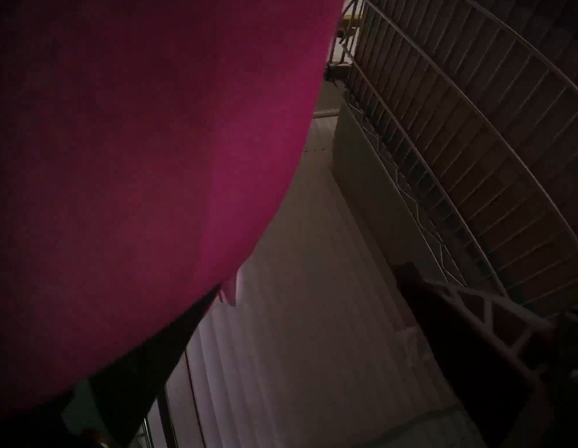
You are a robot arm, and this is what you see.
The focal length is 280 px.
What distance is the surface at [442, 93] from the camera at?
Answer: 0.274 metres.
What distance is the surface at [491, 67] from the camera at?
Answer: 0.209 metres.
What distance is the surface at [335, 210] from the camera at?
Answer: 0.538 metres.
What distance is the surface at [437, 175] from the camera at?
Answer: 0.312 metres.
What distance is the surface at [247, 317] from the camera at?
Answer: 0.429 metres.
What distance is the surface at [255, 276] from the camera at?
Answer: 0.463 metres.
